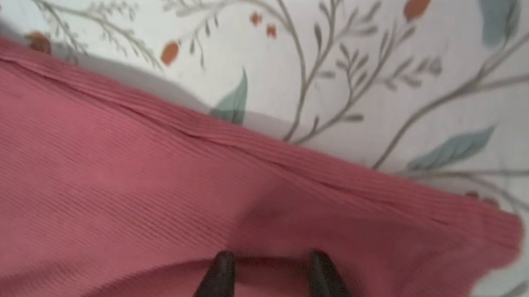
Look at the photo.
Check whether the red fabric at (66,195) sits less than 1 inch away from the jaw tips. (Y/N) N
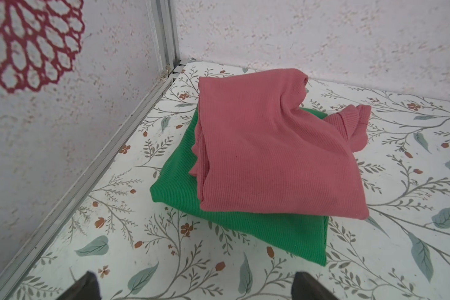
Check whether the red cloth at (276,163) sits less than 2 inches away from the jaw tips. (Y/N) N
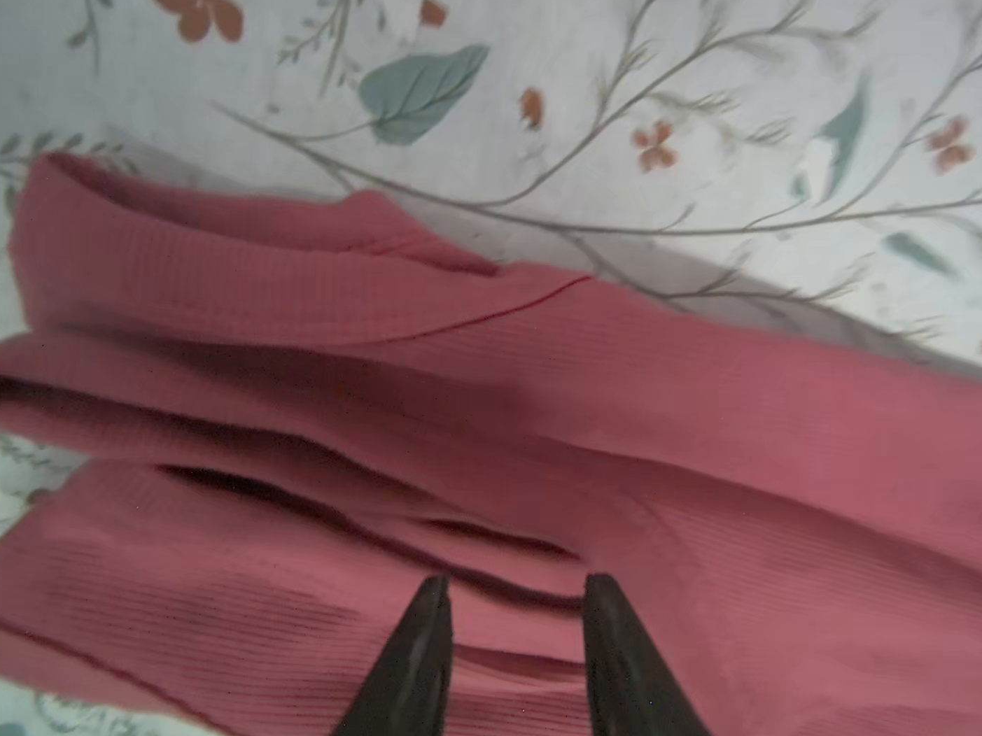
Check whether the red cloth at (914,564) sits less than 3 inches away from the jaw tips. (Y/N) N
